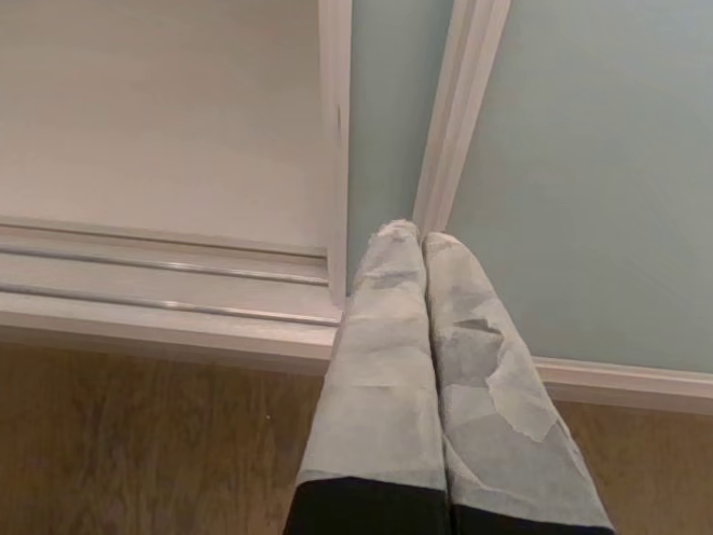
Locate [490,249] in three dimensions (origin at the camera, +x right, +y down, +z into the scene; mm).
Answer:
(89, -12, 460)

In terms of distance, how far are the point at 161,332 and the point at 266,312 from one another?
4.13 inches

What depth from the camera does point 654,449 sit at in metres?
0.709

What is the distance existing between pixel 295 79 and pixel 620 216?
47.2 cm

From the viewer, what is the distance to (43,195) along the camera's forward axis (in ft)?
2.333

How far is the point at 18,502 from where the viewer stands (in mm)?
657

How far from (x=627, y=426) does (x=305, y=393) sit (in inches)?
13.24

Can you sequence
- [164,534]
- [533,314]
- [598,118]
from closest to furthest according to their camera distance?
1. [598,118]
2. [533,314]
3. [164,534]

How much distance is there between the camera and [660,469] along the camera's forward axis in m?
0.700

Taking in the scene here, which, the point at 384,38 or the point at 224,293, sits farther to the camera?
the point at 224,293

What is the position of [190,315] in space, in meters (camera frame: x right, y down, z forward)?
(-0.161, 0.047, 0.674)

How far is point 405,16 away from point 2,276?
52.4 centimetres

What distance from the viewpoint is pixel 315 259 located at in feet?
2.302

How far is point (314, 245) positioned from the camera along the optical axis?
701 mm

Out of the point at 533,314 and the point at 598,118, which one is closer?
the point at 598,118

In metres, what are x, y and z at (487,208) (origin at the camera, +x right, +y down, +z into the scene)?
(0.078, -0.035, 0.416)

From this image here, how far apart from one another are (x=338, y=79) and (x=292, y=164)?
0.369 meters

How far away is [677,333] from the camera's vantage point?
566 millimetres

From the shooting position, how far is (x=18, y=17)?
31.70 inches

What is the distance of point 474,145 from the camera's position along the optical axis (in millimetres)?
361

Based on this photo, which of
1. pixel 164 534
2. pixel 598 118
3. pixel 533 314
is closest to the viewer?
pixel 598 118

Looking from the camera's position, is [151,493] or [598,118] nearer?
[598,118]

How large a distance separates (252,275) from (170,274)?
8.1 cm
